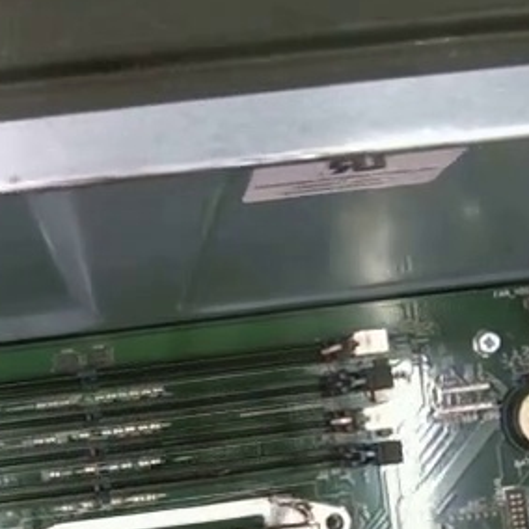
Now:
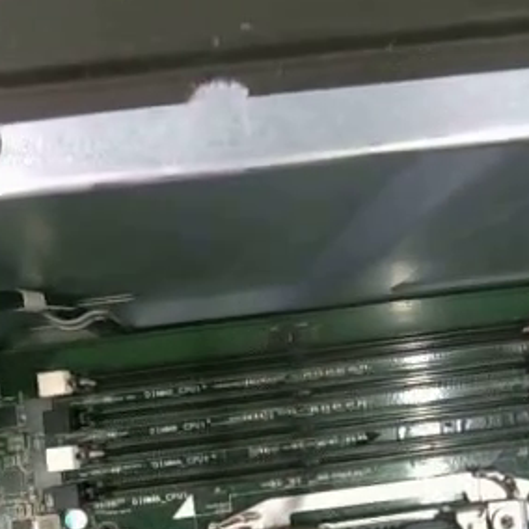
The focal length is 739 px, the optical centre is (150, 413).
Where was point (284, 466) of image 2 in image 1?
[76, 490]
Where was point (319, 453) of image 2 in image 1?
[112, 477]
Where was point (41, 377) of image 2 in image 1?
out of view
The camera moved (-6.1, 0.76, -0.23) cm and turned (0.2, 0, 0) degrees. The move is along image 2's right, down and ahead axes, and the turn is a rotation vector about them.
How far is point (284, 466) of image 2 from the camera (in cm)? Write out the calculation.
Match in image 1: (76, 490)
Lens distortion: small
With the camera's turn undone = (76, 490) rotated by (-0.2, 0, 0) degrees = (76, 493)
Disparity in x = 76 - 284 = -208 px
Pixels from centre = 76 - 150 = -74 px
Depth = (focal length · move right - pixels from centre · move ahead) / disparity = (739 · (-6.1) - (-74) · (-0.23)) / (-208) = (-4507.9 - 17.02) / (-208) = -4524.92 / (-208) = 21.8 cm
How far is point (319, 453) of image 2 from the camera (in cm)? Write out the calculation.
Match in image 1: (112, 477)
Lens distortion: small
With the camera's turn undone = (112, 477) rotated by (-0.2, 0, 0) degrees = (112, 480)
Disparity in x = 112 - 319 = -207 px
Pixels from centre = 112 - 150 = -38 px
Depth = (focal length · move right - pixels from centre · move ahead) / disparity = (739 · (-6.1) - (-38) · (-0.23)) / (-207) = (-4507.9 - 8.74) / (-207) = -4516.64 / (-207) = 21.8 cm
